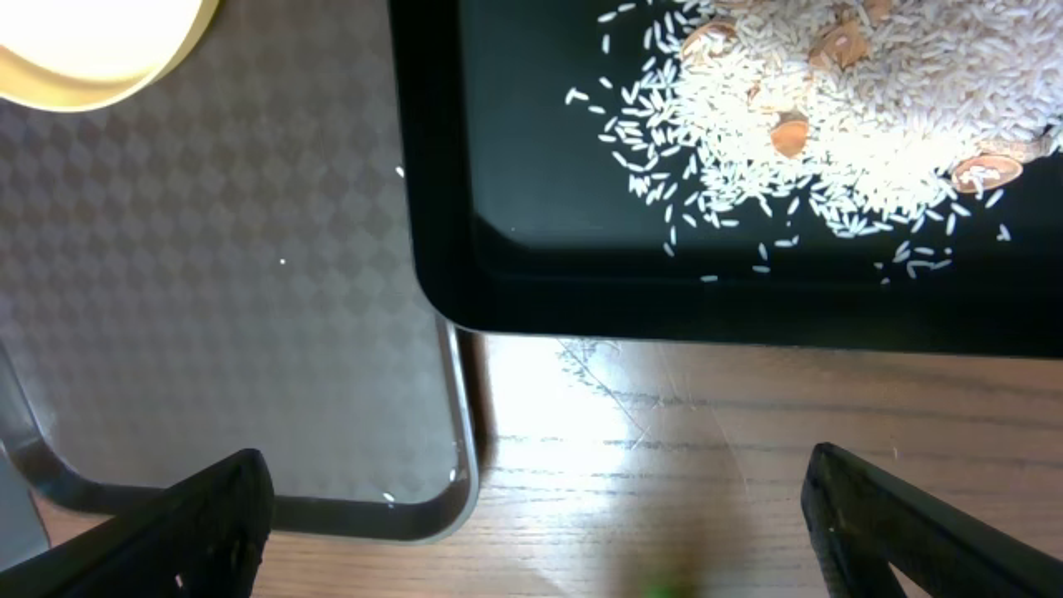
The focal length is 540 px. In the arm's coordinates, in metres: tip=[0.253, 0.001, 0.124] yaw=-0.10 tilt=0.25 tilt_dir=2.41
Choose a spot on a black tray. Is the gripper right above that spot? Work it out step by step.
Black tray: pixel (543, 263)
Going straight down, the gripper lands at: (592, 296)
Error right in the picture ≈ -0.022 m
Error up in the picture ≈ 0.010 m
Picture right, in the arm's axes = (cos(yaw), sin(yaw)) = (cos(-0.10), sin(-0.10)) = (0.995, -0.100)
Picture up, in the arm's axes = (-sin(yaw), cos(yaw)) = (0.100, 0.995)
Move = error right · picture right + error up · picture up = -0.022 · (0.995, -0.100) + 0.010 · (0.100, 0.995) = (-0.021, 0.012) m
Goal = tip + move = (0.253, 0.001) + (-0.021, 0.012) = (0.232, 0.013) m
Length of the move = √((-0.021)² + 0.012²) = 0.024 m
Lined up (within 0.02 m)? 0.024 ≥ 0.02, so no
